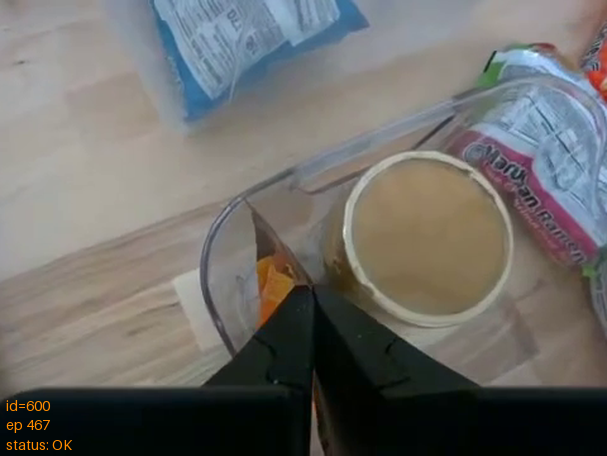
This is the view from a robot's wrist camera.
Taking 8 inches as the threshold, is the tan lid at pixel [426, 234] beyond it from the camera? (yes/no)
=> no
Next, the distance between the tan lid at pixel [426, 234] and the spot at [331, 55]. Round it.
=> 8 inches
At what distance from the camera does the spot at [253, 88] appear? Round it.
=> 10 inches
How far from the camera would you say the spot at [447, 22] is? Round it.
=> 12 inches
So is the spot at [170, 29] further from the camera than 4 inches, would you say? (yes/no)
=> yes
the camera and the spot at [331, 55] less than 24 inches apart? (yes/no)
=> yes
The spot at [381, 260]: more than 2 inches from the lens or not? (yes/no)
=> yes
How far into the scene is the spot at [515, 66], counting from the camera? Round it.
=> 10 inches
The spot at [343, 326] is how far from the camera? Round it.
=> 3 inches
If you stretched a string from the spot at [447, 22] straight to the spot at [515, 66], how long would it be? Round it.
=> 3 inches
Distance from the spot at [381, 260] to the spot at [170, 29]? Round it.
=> 7 inches
